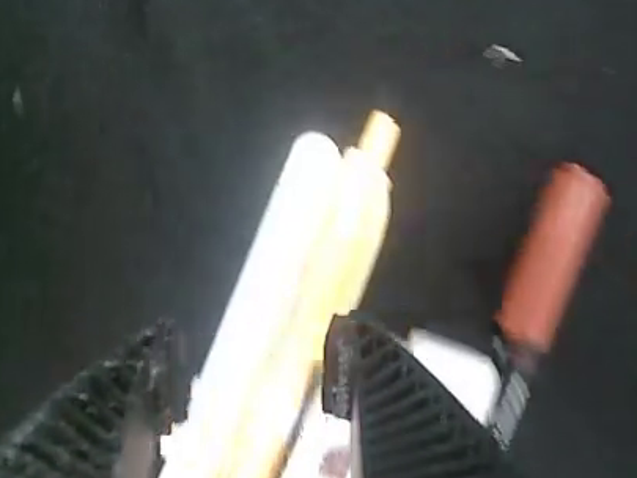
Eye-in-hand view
Operator: how far between the white pen at (290, 205) and the red-capped pen at (549, 252)
A: 44 mm B: 91 mm C: 31 mm D: 64 mm
Robot: D
Operator: Estimate the camera's range to the red-capped pen at (549, 252).
A: 179 mm B: 102 mm C: 58 mm
Robot: A
Operator: Given the point at (348, 77) and the point at (151, 352), return the one farther from the camera.
A: the point at (348, 77) B: the point at (151, 352)
Robot: A
Operator: Need depth of the white pen at (290, 205) from the camera.
A: 261 mm B: 109 mm C: 169 mm
Robot: C
Operator: the camera and the point at (634, 51) more than 110 mm apart?
A: No B: Yes
Robot: B
Operator: Find the depth of the point at (60, 148).
A: 160 mm B: 57 mm C: 95 mm
Robot: A
